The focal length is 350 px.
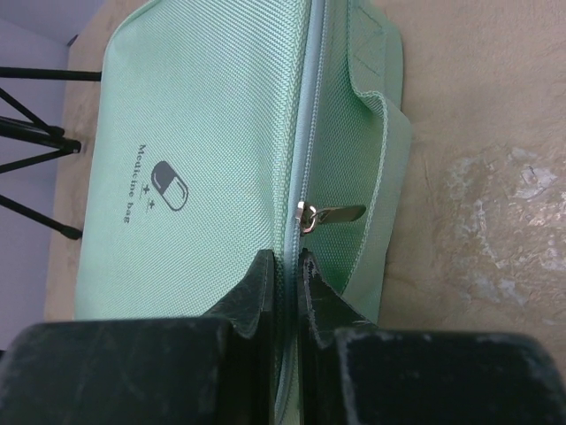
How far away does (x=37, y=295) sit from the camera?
0.660 m

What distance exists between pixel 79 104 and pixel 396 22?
2.021 feet

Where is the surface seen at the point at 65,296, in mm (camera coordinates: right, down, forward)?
(-369, 128, 564)

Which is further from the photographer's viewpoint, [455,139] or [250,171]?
[455,139]

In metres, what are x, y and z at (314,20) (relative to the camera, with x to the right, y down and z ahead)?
(0.009, -0.076, 0.133)

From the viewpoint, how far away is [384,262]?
7.07 inches

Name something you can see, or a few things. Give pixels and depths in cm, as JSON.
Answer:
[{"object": "strap handle", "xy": [386, 134], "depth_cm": 14.8}]

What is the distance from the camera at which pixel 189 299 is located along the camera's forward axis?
177 mm

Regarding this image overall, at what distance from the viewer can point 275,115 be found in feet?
0.459

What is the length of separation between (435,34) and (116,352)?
0.720 feet

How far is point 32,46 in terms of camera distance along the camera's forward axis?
27.78 inches

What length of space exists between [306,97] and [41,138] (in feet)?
1.815

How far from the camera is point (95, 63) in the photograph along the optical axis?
591 millimetres

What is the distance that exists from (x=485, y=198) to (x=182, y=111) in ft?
0.532

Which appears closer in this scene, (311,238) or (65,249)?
(311,238)

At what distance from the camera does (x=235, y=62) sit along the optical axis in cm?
16.1

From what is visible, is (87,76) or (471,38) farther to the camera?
(87,76)

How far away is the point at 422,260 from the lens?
0.603 ft
